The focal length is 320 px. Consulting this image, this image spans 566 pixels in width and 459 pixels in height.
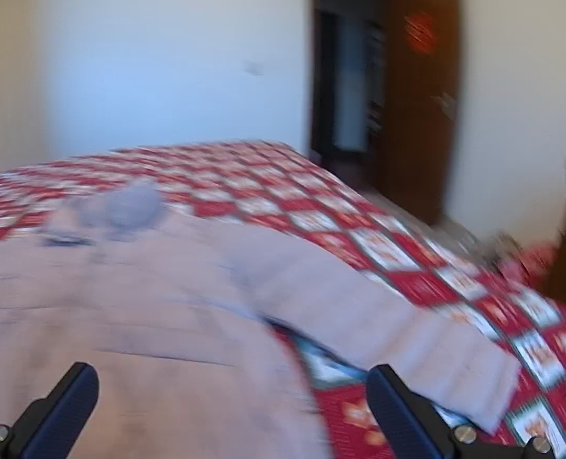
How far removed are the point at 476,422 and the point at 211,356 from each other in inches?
10.56

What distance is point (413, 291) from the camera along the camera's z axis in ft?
1.46

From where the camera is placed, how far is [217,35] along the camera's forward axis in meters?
2.01

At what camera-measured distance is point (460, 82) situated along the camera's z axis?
6.013 feet

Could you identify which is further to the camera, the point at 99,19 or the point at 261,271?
the point at 99,19

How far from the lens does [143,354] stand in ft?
0.79

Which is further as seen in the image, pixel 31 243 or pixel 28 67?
pixel 28 67

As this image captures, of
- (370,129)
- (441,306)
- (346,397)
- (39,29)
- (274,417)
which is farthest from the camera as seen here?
(370,129)

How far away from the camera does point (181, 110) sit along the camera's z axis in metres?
2.15

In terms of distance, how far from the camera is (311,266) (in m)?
0.44

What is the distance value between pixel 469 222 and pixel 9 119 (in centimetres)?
341.2

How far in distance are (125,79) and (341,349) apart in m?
2.32

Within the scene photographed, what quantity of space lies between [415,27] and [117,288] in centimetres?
271.3

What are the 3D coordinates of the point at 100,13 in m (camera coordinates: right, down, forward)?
(-1.175, -1.623, 1.640)

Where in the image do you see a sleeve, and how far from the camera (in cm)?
(386,329), 34.7 cm

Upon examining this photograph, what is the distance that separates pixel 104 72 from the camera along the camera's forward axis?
6.055ft

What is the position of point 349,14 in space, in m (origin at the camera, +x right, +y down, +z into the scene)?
(1.014, -2.893, 3.561)

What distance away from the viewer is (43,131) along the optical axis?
182.1cm
